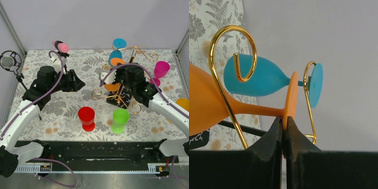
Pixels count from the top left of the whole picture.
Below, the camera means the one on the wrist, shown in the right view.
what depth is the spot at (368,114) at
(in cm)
51.8 cm

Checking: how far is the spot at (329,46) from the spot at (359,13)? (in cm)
10.9 cm

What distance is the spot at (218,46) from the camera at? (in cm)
46.3 cm

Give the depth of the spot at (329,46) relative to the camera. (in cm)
49.2 cm

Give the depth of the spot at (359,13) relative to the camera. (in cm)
43.5 cm

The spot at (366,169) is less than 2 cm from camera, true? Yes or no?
No

